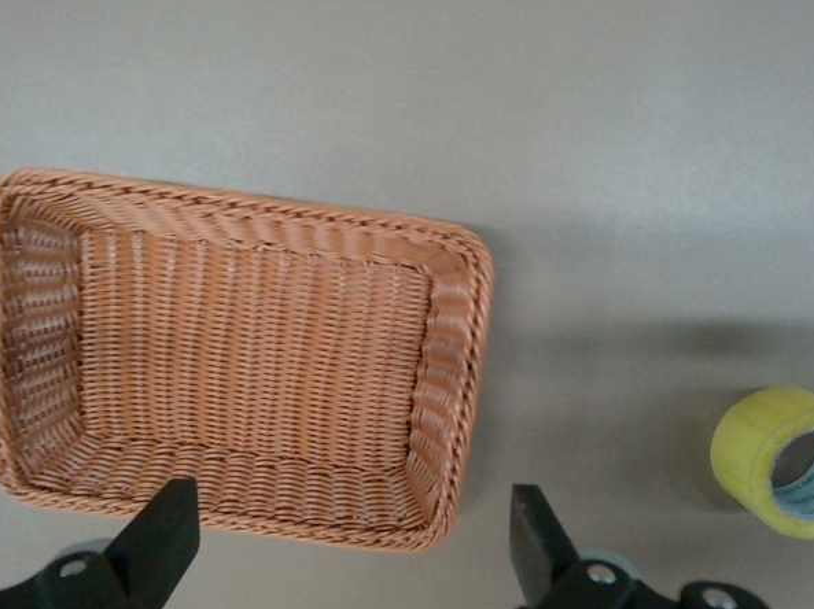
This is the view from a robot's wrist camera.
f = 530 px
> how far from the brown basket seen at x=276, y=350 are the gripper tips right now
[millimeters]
280
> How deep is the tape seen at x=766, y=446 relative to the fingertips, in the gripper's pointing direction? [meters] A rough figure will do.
0.24
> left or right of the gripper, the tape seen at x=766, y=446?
right
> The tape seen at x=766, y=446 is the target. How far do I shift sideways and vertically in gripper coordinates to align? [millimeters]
right 301 / down 62
